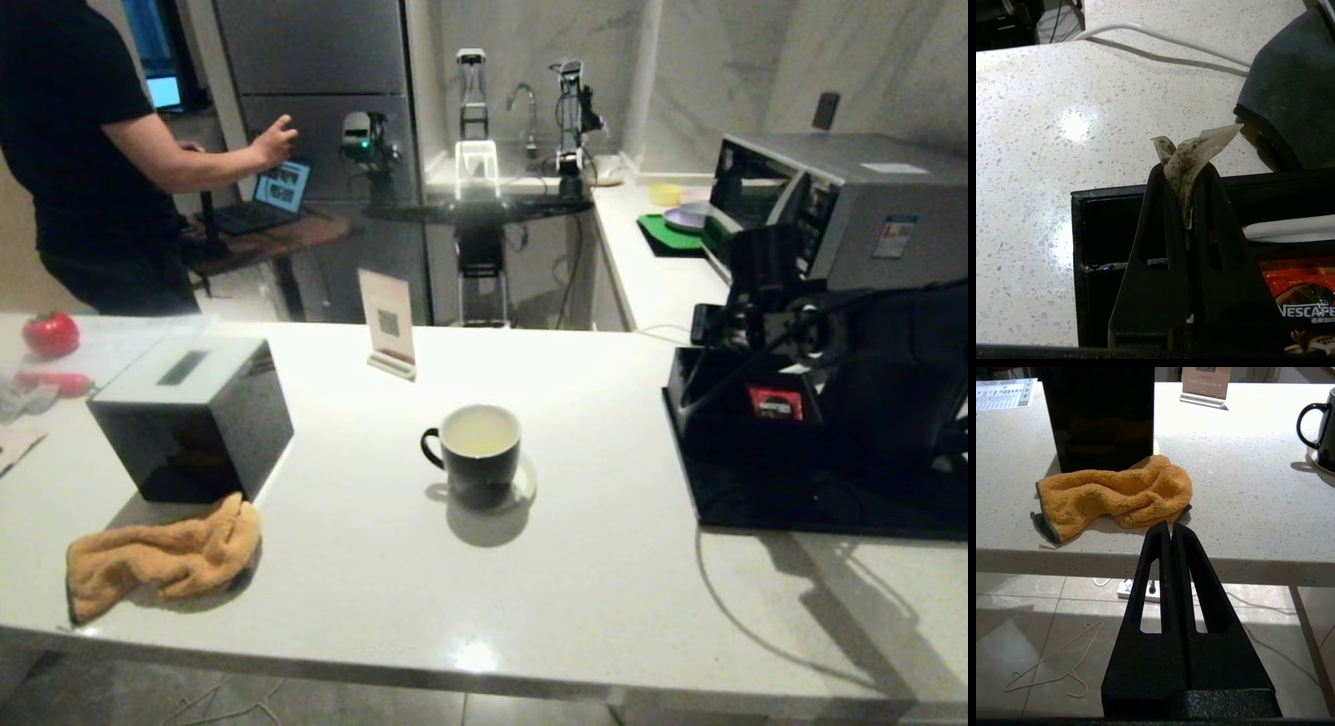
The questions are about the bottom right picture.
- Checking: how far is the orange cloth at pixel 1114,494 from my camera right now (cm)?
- 35.9 centimeters
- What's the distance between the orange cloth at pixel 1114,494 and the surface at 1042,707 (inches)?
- 42.9 inches
